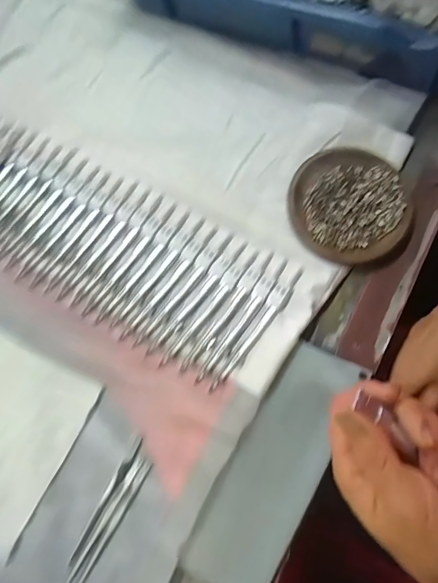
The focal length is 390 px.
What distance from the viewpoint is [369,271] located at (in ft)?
1.111

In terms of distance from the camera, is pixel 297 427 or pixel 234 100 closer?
pixel 297 427

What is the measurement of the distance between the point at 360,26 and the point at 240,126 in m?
0.145

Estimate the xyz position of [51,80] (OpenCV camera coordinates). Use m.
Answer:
(-0.180, -0.240, 0.464)

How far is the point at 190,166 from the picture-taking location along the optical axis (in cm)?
39.6

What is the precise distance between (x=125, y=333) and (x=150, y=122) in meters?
0.215

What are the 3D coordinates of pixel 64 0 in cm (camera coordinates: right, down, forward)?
(-17.8, -35.0, 48.1)

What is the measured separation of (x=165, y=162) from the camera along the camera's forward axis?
403mm

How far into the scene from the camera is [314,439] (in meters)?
0.320

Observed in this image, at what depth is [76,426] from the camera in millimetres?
382

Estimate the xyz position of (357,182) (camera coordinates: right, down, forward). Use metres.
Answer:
(0.134, -0.106, 0.347)

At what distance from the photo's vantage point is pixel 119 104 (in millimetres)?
428

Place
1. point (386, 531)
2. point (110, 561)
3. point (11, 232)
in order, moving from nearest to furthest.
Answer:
point (386, 531) < point (110, 561) < point (11, 232)

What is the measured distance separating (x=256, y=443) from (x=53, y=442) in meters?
0.176

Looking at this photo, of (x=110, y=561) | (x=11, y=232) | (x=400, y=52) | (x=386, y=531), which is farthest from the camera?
(x=11, y=232)

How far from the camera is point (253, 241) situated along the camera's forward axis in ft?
1.200

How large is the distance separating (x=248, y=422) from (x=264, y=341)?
0.066 metres

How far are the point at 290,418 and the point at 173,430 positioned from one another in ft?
0.325

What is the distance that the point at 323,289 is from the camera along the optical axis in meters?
0.339

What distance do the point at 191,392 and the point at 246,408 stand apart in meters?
0.052

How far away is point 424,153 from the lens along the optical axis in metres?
0.341

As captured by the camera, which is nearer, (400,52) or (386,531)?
(386,531)

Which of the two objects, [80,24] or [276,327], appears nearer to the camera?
[276,327]
